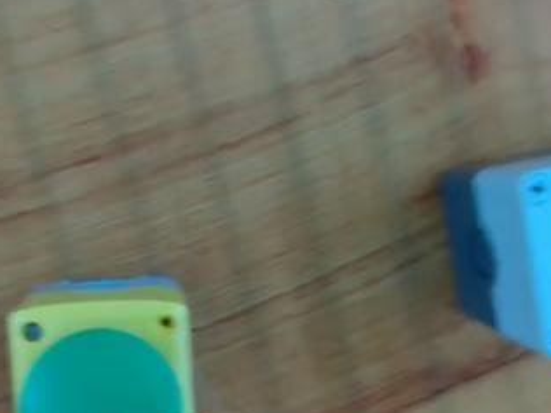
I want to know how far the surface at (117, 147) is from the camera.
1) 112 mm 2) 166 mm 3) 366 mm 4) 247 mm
3
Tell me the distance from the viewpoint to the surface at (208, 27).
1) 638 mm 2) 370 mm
2
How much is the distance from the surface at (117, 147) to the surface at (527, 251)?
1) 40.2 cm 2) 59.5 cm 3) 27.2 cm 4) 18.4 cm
4
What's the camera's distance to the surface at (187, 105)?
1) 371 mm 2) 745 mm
1
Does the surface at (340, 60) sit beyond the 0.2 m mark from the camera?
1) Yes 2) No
1
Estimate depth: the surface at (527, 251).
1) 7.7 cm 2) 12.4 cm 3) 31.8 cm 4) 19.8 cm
3
